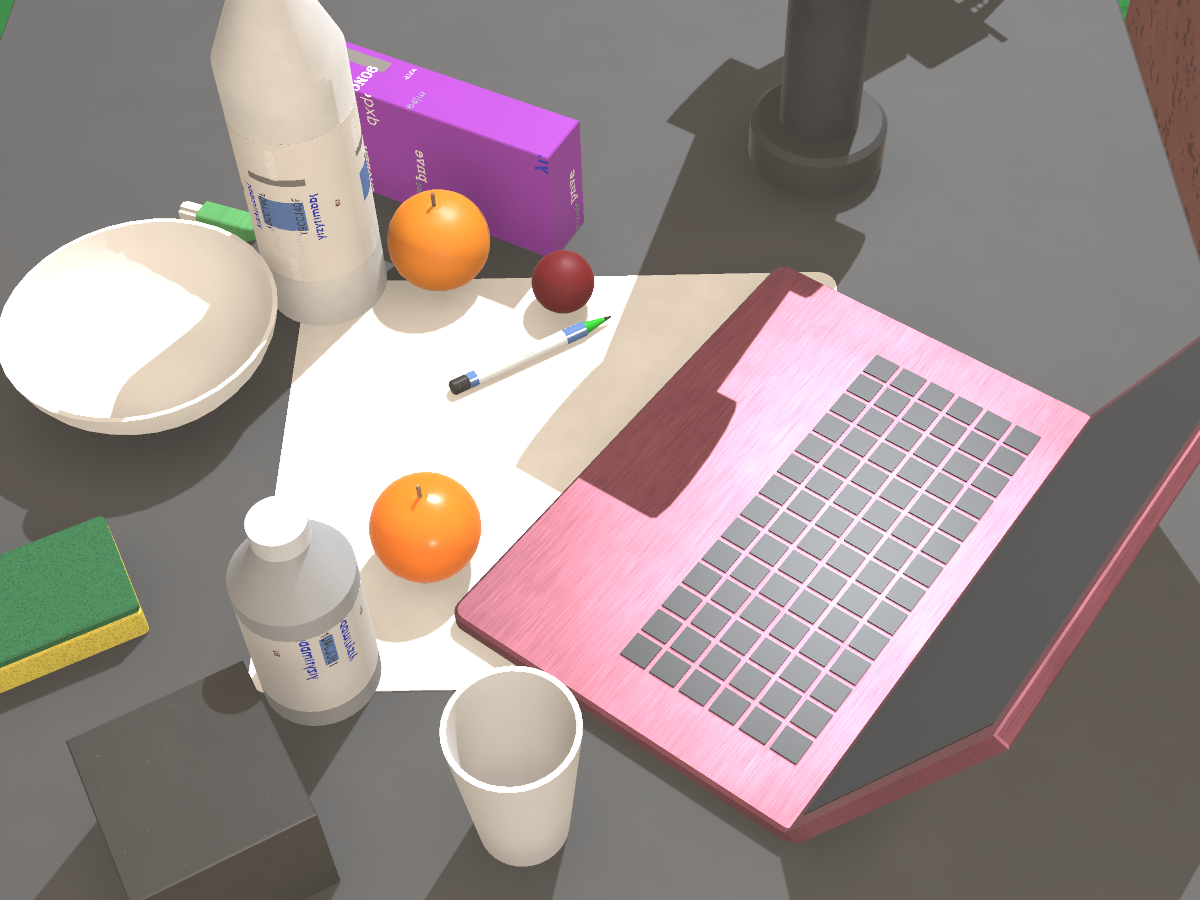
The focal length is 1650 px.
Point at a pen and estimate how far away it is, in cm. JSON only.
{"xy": [523, 355], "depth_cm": 101.8}
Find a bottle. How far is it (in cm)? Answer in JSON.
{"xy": [303, 614], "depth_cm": 79.3}
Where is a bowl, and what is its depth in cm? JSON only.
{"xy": [139, 326], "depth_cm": 104.8}
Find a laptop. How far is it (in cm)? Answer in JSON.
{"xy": [836, 556], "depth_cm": 91.3}
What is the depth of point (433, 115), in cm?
104.2
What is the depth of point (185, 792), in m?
0.765
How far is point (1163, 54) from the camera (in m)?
1.397
